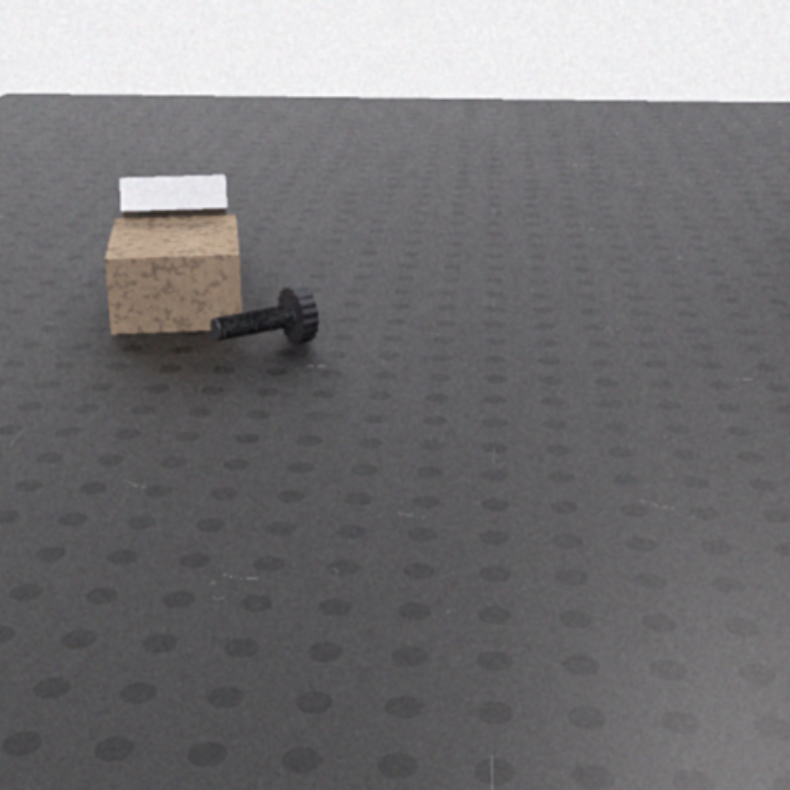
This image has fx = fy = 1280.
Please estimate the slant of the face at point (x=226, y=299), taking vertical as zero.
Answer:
Approx. 0 deg
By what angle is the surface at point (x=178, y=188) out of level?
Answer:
Approx. 63 deg
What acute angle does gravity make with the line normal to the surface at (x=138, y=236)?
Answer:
Approx. 0 deg
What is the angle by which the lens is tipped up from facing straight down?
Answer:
Approx. 68 deg
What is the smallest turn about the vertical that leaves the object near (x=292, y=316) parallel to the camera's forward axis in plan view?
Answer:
Approx. 58 deg
